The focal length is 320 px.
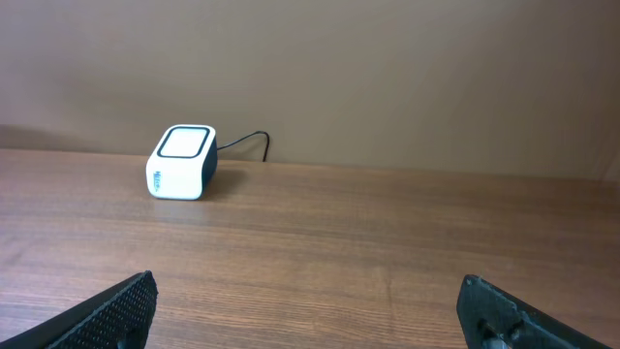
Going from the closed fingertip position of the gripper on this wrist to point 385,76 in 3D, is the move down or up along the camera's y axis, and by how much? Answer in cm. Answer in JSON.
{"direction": "up", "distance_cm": 20.7}

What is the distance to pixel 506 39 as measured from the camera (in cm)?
51.3

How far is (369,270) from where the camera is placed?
364 mm

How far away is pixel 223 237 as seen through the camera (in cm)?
41.3

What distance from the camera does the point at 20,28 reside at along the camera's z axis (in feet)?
1.88

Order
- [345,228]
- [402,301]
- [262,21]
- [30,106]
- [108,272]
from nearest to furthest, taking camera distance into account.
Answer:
1. [402,301]
2. [108,272]
3. [345,228]
4. [262,21]
5. [30,106]

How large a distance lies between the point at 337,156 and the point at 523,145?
1.144 feet

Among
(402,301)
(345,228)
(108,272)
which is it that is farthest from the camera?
(345,228)

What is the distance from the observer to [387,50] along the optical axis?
1.759 ft

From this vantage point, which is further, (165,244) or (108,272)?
(165,244)

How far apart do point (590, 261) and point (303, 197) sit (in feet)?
1.26

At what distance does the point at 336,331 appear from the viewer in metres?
0.29

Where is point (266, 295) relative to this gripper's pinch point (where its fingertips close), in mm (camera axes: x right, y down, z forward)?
(-42, 92, 234)

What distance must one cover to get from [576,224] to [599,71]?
0.27m

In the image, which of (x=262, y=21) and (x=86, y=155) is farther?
(x=86, y=155)

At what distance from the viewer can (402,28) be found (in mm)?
520

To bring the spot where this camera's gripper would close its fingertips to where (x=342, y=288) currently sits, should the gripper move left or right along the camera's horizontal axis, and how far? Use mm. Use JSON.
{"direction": "right", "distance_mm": 38}

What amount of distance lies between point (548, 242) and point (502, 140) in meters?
0.23

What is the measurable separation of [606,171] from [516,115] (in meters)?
0.22

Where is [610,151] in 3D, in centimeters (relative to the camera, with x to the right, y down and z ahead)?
(56.0, -4.0, 57.5)

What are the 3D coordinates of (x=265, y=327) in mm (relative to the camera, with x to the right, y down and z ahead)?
(-39, 144, 294)

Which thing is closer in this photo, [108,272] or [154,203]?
[108,272]

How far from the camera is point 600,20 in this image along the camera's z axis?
1.612ft

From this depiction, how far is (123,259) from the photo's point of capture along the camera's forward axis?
37.3cm

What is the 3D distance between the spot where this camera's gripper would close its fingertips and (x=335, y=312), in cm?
24.0

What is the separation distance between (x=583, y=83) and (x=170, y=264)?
0.70 meters

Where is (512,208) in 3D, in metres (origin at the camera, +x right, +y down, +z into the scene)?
(0.326, 0.056, 0.494)
